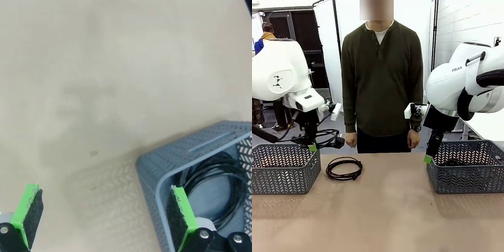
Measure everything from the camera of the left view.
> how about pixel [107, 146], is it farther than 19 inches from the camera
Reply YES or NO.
NO
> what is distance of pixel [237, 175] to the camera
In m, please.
Roughly 0.362 meters.
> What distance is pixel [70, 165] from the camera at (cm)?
It's roughly 34.0 centimeters from the lens.
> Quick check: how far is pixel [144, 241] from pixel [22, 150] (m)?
Just about 0.273 meters.
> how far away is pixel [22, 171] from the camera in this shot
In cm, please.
Roughly 32.4 centimeters from the viewpoint.
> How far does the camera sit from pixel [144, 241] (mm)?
383 millimeters or so.
